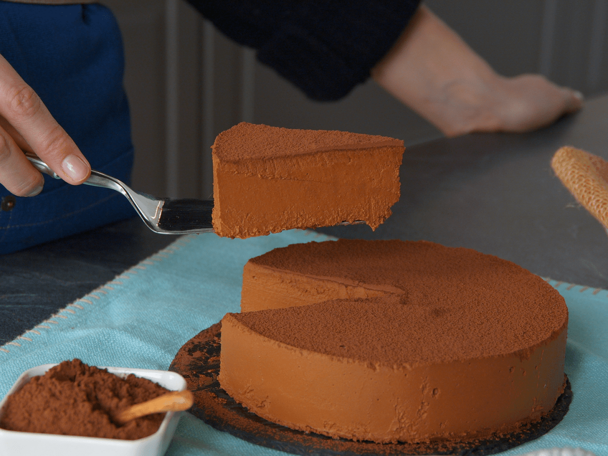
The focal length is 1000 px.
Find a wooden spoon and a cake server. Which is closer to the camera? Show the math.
Wooden spoon: pixel (157, 406), depth: about 45.7 cm
Cake server: pixel (157, 206), depth: about 61.4 cm
Comparison: 45.7 < 61.4
Closer to the camera: wooden spoon
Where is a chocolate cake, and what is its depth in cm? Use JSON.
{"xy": [394, 341], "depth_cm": 51.8}
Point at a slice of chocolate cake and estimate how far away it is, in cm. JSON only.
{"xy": [301, 179], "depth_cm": 56.7}
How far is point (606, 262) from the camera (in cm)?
76.1
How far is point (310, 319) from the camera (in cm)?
54.2
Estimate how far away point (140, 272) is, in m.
0.72
